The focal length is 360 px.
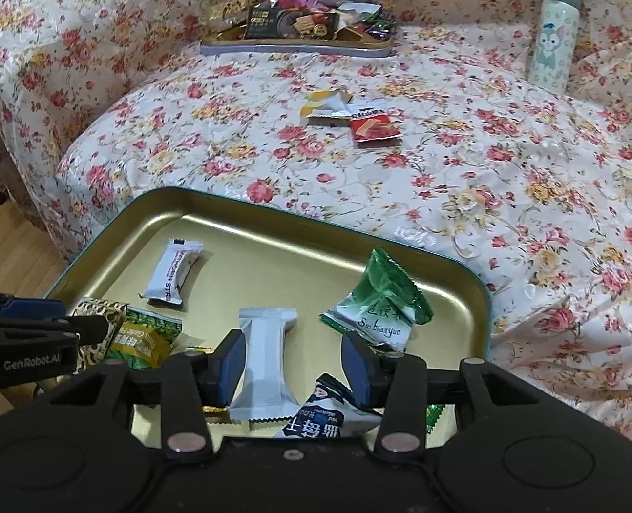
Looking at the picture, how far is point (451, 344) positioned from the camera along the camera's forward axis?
0.241 meters

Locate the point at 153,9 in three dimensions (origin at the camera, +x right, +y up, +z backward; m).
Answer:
(-0.254, 0.397, -0.441)

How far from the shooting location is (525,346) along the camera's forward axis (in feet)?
0.841

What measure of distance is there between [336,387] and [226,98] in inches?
14.36

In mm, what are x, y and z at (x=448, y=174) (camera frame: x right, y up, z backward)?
(123, 76, -317)

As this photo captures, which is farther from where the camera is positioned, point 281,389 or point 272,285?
point 272,285

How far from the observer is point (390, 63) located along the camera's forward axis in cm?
44.7

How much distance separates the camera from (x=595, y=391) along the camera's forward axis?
0.812 feet

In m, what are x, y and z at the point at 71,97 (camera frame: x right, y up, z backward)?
(-0.344, 0.226, -0.396)

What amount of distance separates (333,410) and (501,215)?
0.709ft

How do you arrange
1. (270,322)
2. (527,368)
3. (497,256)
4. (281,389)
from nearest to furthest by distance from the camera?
(281,389) < (270,322) < (497,256) < (527,368)

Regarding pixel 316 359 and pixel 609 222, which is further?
pixel 609 222

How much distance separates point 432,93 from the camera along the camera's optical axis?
0.410m

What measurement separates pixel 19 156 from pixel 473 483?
56.6 cm

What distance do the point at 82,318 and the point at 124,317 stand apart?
5.6 centimetres

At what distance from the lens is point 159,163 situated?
13.59 inches

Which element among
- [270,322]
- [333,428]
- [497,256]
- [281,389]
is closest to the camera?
[333,428]

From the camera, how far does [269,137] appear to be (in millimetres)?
358

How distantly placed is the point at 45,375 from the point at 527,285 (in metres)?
0.306

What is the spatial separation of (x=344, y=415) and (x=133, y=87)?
0.576 m

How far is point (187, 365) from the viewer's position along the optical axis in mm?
85

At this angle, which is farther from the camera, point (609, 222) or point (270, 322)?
point (609, 222)

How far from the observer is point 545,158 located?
328 millimetres
